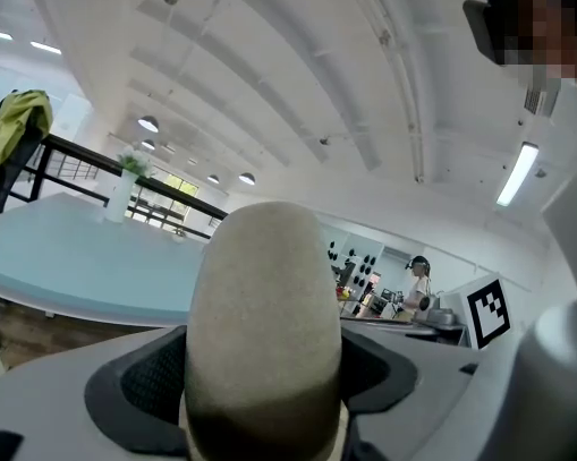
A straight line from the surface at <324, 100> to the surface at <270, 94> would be 1.16m long.
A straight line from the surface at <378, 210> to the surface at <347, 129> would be 1.83m long.
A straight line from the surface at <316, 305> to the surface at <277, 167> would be 6.27m long.
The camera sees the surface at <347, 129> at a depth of 3.11m.
